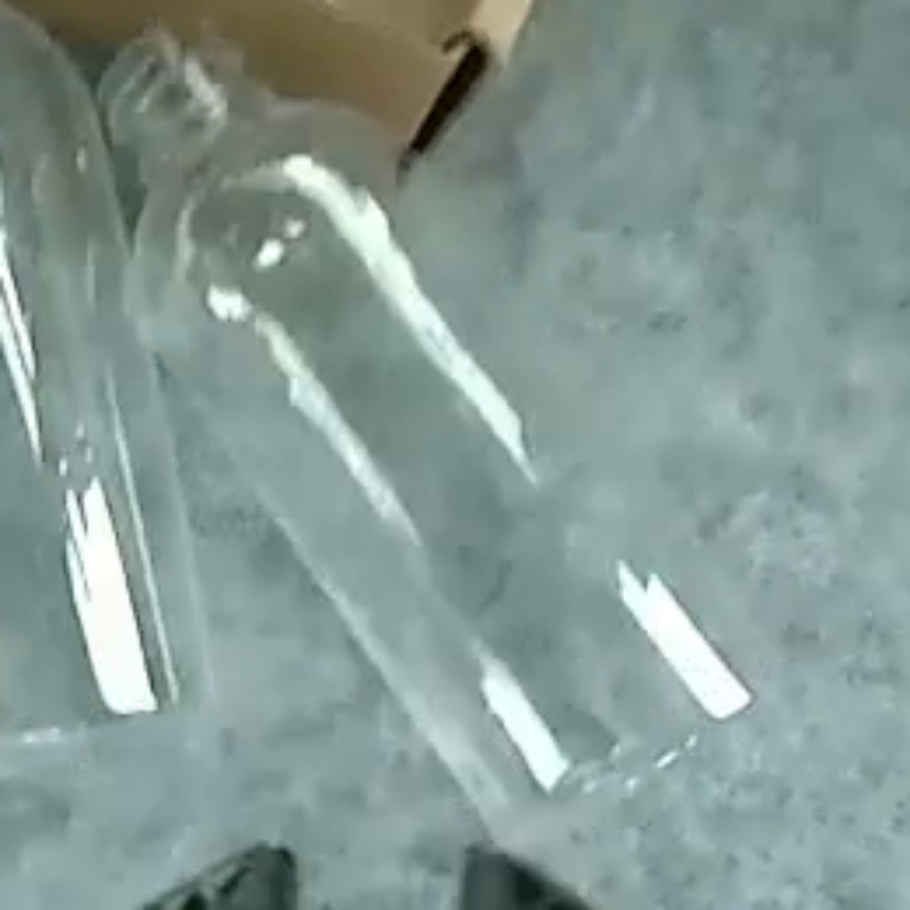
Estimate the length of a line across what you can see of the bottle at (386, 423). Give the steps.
Physical size ≈ 12.2 cm
Edge pixels: (133, 43), (621, 777)
Size in pixels = √((621 − 133)² + (777 − 43)²) = 881 px
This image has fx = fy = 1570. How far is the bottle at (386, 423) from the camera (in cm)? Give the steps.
Depth = focal length × physical size / size in pixels = 1570 × 12.2 / 881 = 21.7 cm
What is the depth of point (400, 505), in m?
0.22
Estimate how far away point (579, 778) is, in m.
0.22
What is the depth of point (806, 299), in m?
0.24
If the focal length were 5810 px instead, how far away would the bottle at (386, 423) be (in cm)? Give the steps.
Depth = focal length × physical size / size in pixels = 5810 × 12.2 / 881 = 80.5 cm
